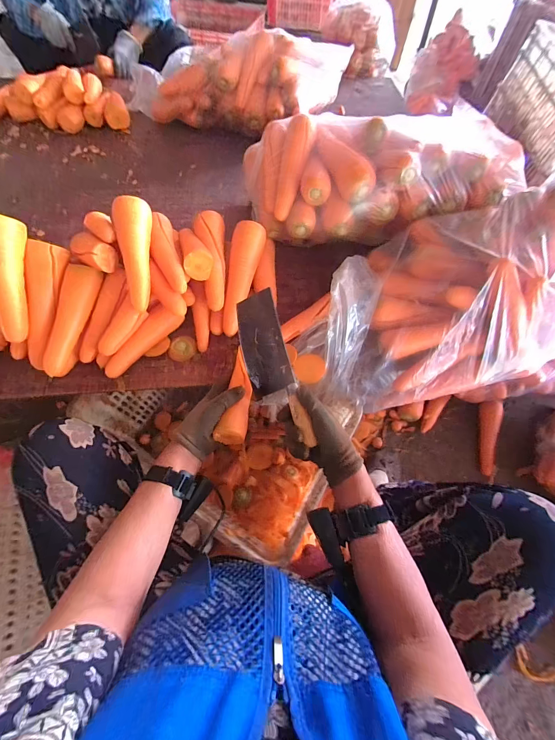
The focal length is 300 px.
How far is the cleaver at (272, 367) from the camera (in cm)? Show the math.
Endpoints: (260, 291), (308, 447)
Real span ≈ 27.2 cm
Apparent span = √((308 − 260)² + (447 − 291)²) = 163 px
Distance from the camera = focal length × real span / apparent span = 300 × 27.2 / 163 = 50.1 cm
